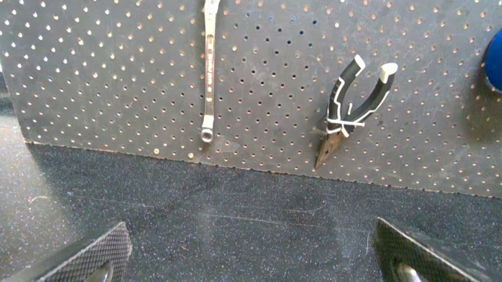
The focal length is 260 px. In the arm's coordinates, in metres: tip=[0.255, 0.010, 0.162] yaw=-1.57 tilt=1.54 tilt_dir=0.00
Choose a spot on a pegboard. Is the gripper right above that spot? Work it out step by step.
Pegboard: pixel (103, 57)
Going straight down, the gripper lands: below the image
Error right in the image ≈ -0.199 m
Error up in the image ≈ 0.257 m
Image right, in the arm's axes = (cos(yaw), sin(yaw)) = (cos(-1.57), sin(-1.57)) = (0.001, -1.000)
Image up, in the arm's axes = (-sin(yaw), cos(yaw)) = (1.000, 0.001)
Move = error right × image right + error up × image up = -0.199 × (0.001, -1.000) + 0.257 × (1.000, 0.001) = (0.257, 0.199) m
Goal = tip + move = (0.255, 0.010) + (0.257, 0.199) = (0.512, 0.209) m
Length of the move = √(0.257² + 0.199²) = 0.325 m
Lined up (within 0.02 m)? 0.325 ≥ 0.02, so no
